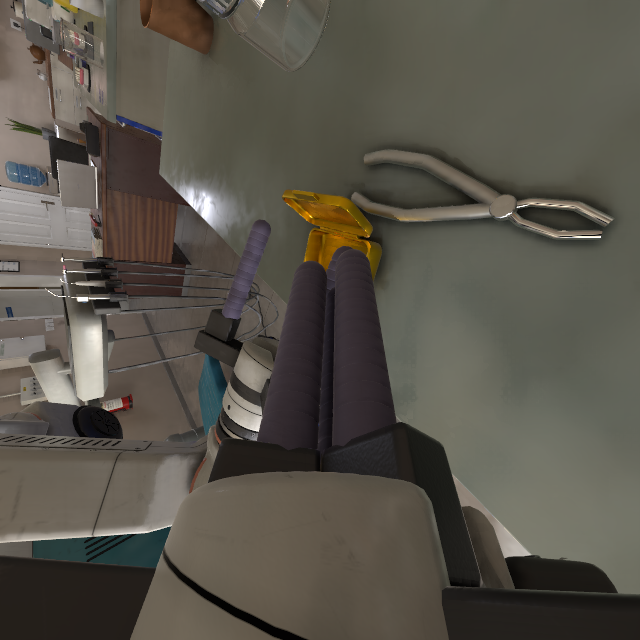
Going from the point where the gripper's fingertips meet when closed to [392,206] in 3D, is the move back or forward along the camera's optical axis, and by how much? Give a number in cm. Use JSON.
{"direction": "forward", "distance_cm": 6.9}

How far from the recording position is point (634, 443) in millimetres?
133

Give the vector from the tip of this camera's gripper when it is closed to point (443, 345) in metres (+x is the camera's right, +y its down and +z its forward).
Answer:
(0.086, 0.045, 0.056)

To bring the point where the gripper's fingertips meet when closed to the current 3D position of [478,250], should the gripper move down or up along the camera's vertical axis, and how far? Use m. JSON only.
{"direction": "up", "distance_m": 0.022}

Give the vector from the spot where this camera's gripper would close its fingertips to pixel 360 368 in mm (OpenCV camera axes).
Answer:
(3, 39, -67)

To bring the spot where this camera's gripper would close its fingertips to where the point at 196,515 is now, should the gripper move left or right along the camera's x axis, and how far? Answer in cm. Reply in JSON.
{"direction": "left", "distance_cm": 2.8}

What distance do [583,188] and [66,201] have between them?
9.538 feet

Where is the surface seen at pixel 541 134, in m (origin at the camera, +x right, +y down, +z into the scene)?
(0.127, -0.106, 0.147)

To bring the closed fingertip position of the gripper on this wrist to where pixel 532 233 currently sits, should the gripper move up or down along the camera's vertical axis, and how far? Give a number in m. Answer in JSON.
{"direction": "up", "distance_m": 0.027}

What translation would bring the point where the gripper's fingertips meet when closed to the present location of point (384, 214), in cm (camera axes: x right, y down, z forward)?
(4.5, -6.1, 7.1)

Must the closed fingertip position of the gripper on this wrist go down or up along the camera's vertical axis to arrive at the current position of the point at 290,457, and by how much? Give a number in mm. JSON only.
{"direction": "down", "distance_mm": 58}

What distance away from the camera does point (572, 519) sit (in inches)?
6.00

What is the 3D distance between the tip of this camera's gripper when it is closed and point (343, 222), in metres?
0.098

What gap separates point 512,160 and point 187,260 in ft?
10.397

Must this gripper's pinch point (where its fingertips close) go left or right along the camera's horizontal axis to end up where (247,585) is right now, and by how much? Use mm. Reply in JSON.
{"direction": "left", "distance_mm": 17}

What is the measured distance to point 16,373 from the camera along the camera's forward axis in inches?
113.03

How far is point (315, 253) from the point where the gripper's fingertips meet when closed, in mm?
135

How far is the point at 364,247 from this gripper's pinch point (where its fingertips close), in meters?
0.107

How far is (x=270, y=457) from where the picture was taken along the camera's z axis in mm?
61

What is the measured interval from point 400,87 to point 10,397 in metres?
4.221
